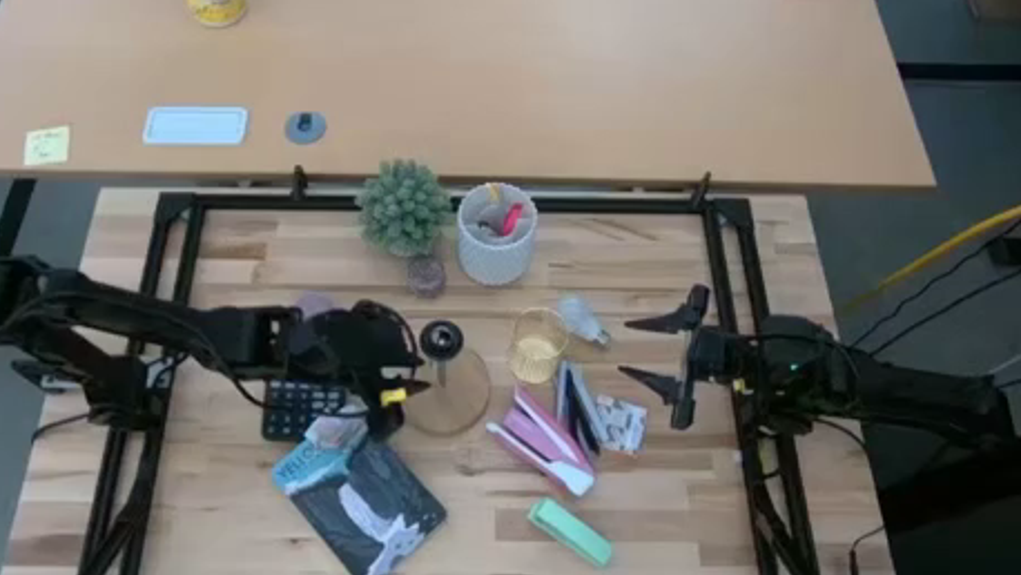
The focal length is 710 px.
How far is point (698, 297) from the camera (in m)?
0.895
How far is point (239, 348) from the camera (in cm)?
75.9
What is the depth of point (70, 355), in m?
0.808
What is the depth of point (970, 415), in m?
0.866
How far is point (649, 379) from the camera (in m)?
0.895
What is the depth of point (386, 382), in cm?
85.7
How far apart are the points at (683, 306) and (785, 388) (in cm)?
15.6
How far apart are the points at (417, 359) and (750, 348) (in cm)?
41.7
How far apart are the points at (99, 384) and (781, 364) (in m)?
0.811
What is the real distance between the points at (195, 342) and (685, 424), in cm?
57.3
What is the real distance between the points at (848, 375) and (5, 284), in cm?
92.8
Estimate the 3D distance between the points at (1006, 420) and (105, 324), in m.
1.075
